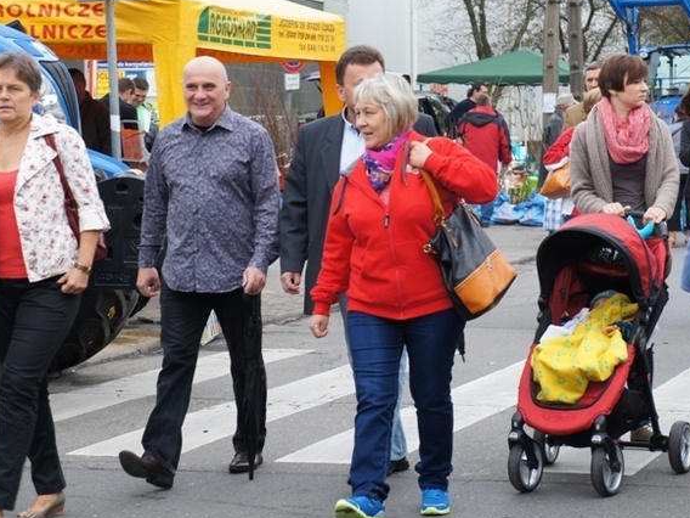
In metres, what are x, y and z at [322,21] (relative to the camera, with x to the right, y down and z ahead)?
(-0.24, -2.58, 16.62)

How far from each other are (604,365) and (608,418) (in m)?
0.26

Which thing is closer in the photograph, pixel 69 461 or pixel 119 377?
pixel 69 461

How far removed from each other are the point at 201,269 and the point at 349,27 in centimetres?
4345

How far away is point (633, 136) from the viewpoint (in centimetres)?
733

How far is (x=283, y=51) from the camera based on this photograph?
15.8 metres

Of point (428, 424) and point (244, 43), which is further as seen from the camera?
point (244, 43)

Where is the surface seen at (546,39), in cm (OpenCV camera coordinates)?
(310, -339, 2358)

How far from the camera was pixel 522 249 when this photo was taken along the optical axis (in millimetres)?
18613

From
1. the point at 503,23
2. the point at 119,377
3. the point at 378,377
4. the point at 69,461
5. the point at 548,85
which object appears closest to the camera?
the point at 378,377

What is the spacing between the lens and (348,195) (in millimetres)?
5956

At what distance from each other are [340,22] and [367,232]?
1157 centimetres

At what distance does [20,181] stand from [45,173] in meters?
0.12

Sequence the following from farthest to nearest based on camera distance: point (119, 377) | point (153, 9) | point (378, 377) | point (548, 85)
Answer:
point (548, 85) > point (153, 9) > point (119, 377) > point (378, 377)

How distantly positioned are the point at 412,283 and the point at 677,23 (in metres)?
38.1

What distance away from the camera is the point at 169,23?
13487 millimetres

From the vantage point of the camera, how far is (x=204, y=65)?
6641 mm

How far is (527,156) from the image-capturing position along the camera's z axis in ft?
88.6

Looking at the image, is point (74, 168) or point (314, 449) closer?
point (74, 168)

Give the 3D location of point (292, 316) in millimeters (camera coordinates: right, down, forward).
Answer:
(-452, 493, 13104)

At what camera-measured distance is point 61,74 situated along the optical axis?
11.0m

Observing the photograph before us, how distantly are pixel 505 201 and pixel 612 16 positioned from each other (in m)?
22.3

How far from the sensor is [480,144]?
21171 mm
